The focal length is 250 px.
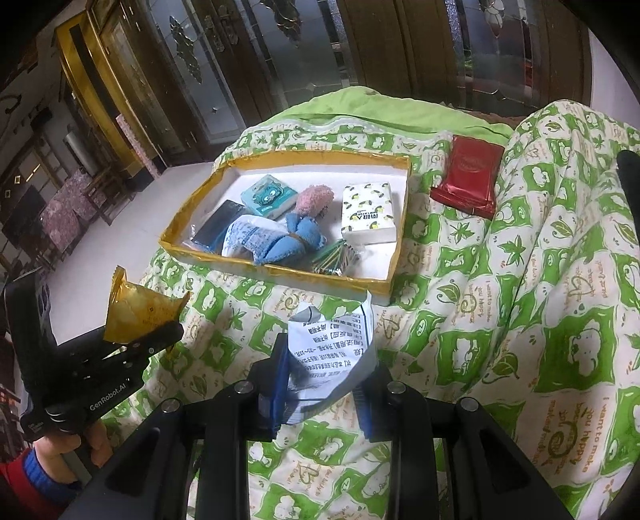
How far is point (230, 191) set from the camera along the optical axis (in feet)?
1.207

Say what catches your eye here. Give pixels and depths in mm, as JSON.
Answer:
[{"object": "teal tissue pack", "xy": [268, 198], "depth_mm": 306}, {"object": "lemon-print tissue pack", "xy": [370, 212], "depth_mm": 235}, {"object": "red packet", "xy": [468, 180], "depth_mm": 231}, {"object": "dark flat pack", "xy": [218, 226], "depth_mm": 284}, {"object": "white printed sachet", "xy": [248, 236], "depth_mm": 250}, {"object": "small green-striped packet", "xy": [332, 260], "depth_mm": 223}]

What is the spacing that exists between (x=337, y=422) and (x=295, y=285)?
0.415 ft

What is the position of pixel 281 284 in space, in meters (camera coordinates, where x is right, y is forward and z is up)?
(-0.033, 0.237, -0.008)

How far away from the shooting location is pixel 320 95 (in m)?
0.951

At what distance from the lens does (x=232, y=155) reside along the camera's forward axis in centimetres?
44.9

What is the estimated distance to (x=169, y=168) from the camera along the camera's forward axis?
84.10 inches

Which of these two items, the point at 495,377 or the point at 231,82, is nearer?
the point at 495,377

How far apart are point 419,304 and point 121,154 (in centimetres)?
288.9

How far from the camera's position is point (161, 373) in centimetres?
21.7

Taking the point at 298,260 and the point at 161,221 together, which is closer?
the point at 298,260

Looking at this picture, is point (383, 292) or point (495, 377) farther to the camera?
point (383, 292)

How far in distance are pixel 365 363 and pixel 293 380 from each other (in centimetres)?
3.4

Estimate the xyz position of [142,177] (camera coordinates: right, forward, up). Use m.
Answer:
(-1.870, 1.994, 1.060)

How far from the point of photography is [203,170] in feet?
5.628

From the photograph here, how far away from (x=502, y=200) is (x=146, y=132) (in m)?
2.902

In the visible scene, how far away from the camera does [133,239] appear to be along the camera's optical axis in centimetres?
146.8

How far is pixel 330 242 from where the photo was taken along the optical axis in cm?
25.9
